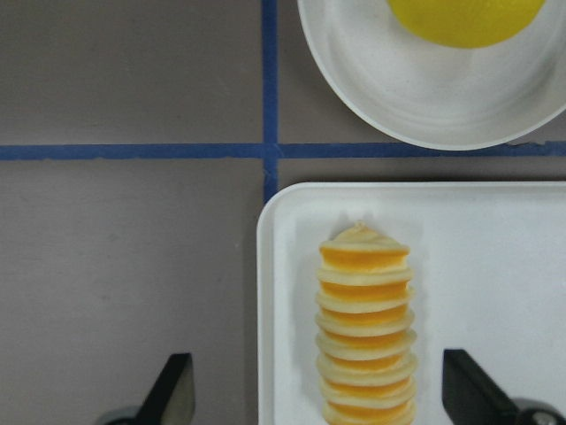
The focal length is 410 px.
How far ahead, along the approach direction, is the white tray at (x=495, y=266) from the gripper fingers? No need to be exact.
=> 133mm
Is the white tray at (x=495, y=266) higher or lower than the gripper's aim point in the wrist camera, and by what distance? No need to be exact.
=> Up: 5mm
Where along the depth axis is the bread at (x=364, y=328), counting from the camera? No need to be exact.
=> 254mm
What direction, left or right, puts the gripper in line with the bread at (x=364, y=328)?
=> Right
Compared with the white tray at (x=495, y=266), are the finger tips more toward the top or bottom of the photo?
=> Bottom
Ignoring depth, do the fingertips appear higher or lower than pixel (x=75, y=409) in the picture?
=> Higher
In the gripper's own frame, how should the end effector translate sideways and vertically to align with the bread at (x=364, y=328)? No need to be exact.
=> Right: 37mm; down: 24mm
